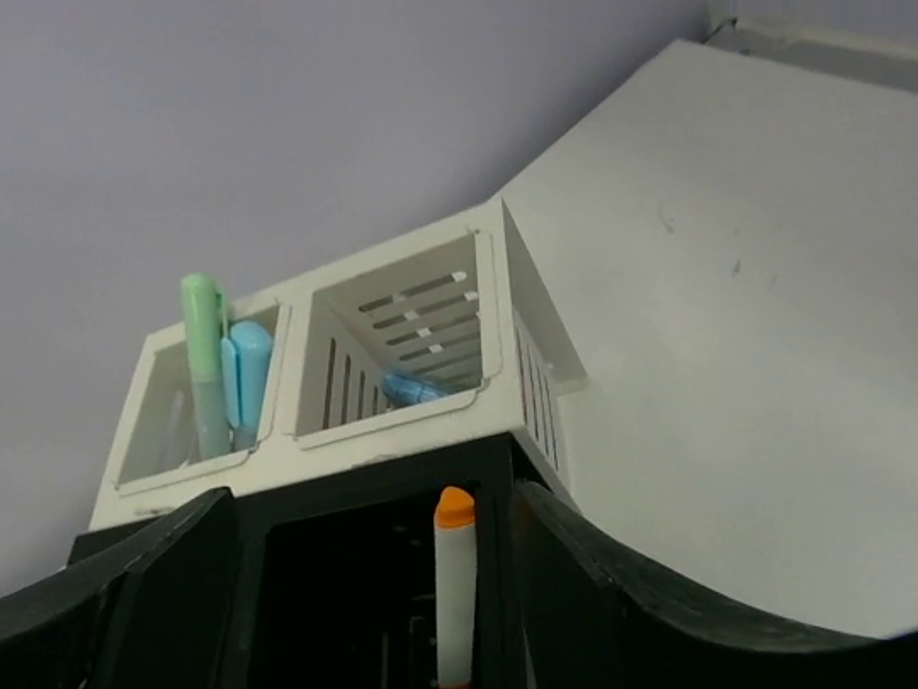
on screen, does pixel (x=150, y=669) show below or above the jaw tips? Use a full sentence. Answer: Pixel (x=150, y=669) appears below the jaw tips in the photo.
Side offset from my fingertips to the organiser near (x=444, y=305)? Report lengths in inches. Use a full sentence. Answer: To line the gripper up with the organiser near (x=444, y=305), it needs to move 1.0 in to the right.
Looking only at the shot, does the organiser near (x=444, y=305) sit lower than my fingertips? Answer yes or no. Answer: No.
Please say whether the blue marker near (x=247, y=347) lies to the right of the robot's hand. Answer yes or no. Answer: no
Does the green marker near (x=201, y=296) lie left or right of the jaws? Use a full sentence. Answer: The lateral correction needed for the green marker near (x=201, y=296) is to the left.
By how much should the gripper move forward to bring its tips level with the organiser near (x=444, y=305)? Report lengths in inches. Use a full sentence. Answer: Only counting the approach direction, the organiser near (x=444, y=305) is forward of the fingertip plane by 5.5 in.
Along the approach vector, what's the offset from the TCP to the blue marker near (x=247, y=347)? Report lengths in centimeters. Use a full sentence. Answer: In the gripper's forward direction, the gap from the tips to the blue marker near (x=247, y=347) measures 11.5 cm.
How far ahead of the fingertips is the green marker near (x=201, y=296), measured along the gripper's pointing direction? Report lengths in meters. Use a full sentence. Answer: Measured along the approach axis, the fingertips are short of the green marker near (x=201, y=296) by 0.137 m.
